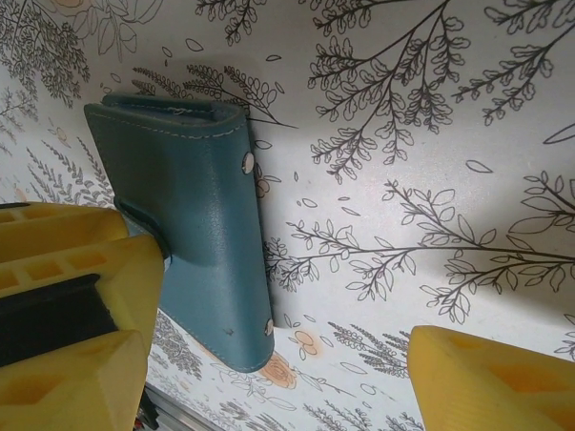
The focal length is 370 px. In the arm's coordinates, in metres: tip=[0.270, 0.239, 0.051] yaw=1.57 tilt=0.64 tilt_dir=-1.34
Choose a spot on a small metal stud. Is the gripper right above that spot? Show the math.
Small metal stud: at (249, 159)
Where the gripper would land: (348, 256)
Offset right in the picture ~ -0.032 m
Offset up in the picture ~ 0.030 m
Picture right, in the arm's axes = (cos(yaw), sin(yaw)) = (cos(1.57), sin(1.57)) = (0.001, 1.000)
Picture up, in the arm's axes = (-sin(yaw), cos(yaw)) = (-1.000, 0.001)
Move = offset right * picture right + offset up * picture up = -0.032 * (0.001, 1.000) + 0.030 * (-1.000, 0.001) = (-0.030, -0.032) m
New position = tip + move = (0.270, 0.239) + (-0.030, -0.032) = (0.240, 0.207) m
Distance to move = sqrt((-0.030)**2 + (-0.032)**2) = 0.044 m
Lined up (within 0.02 m)? 0.044 >= 0.02, so no
